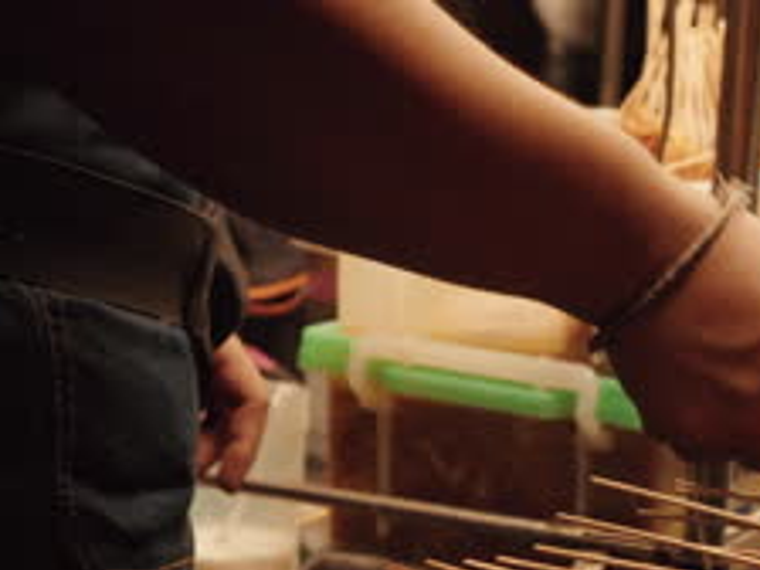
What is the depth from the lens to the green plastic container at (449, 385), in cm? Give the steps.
Edge pixels: (300, 346), (636, 413)
Actual span across the line of sight ≈ 17.0 cm
Span in pixels = sqrt((636 - 300)^2 + (413 - 346)^2) = 343 px
Focal length ≈ 2780 px
Depth = focal length * actual span / span in pixels = 2780 * 17.0 / 343 = 137.8 cm
